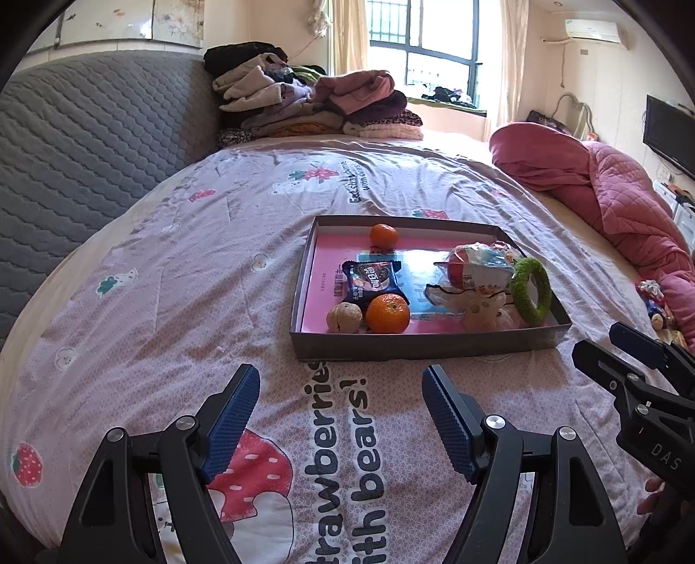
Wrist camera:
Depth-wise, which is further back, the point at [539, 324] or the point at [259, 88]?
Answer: The point at [259, 88] is further.
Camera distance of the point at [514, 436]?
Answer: 62mm, roughly.
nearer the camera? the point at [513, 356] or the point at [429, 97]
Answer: The point at [513, 356] is closer.
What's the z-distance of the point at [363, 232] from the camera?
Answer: The depth is 388mm.
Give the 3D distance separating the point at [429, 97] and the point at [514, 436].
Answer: That's roughly 3259mm.
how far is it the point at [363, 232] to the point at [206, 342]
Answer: It comes to 264mm.
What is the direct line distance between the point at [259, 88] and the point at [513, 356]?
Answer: About 1335mm, straight-line.
